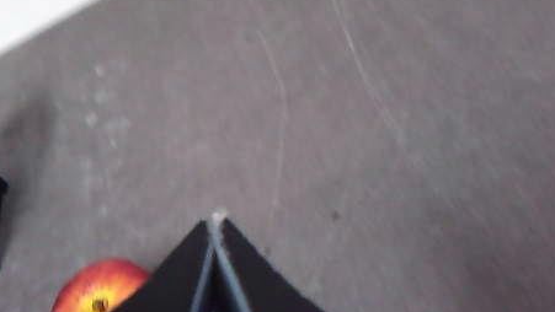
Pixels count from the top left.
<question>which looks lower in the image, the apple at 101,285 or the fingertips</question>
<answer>The apple at 101,285.</answer>
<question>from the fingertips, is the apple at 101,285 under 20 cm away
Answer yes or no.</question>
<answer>No.</answer>
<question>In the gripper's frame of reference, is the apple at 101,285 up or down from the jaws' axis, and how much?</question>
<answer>Down: 14.6 cm.</answer>
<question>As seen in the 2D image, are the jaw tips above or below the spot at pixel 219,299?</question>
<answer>Above.</answer>
